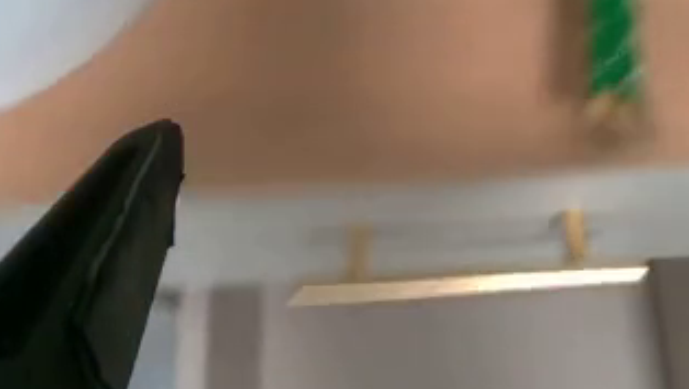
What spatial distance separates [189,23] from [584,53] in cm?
12.4

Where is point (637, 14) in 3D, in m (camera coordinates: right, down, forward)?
(0.088, -0.054, 0.206)

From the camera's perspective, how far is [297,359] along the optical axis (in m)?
0.591

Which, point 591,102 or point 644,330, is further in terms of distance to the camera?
point 644,330

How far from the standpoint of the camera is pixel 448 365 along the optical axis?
0.580 metres

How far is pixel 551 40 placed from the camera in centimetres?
21.2

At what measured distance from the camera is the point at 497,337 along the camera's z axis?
0.576 m

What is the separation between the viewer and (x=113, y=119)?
0.228m

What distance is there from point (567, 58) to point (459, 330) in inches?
15.88

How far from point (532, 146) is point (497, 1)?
50 mm

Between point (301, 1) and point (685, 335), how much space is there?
405 millimetres

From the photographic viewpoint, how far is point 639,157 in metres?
0.197

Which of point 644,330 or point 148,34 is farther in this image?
point 644,330

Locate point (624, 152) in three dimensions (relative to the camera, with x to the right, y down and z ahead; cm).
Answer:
(8.0, -1.2, 19.8)

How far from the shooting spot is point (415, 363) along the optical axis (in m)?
0.585

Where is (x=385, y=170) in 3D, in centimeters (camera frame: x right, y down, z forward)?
(1.2, -0.7, 20.5)

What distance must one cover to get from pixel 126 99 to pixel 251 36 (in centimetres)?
4.3

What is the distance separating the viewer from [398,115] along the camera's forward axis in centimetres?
21.1

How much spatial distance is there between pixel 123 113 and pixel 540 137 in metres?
0.126

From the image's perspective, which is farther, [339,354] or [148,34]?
[339,354]

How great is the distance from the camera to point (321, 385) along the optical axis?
59.0 centimetres
